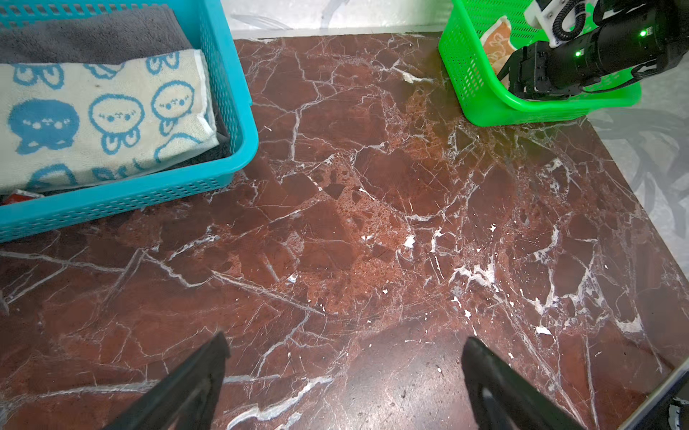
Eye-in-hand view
If each half of the frame held a separate inventory, which half's inventory, left or right, would be missing the blue basket near [173, 184]?
[A] right
[B] left
Answer:
A
Drag the dark grey towel near [120, 36] horizontally toward the nearest side edge of the frame. Which of its sides is at the back, left or right?
[A] left
[B] right
Answer:
B
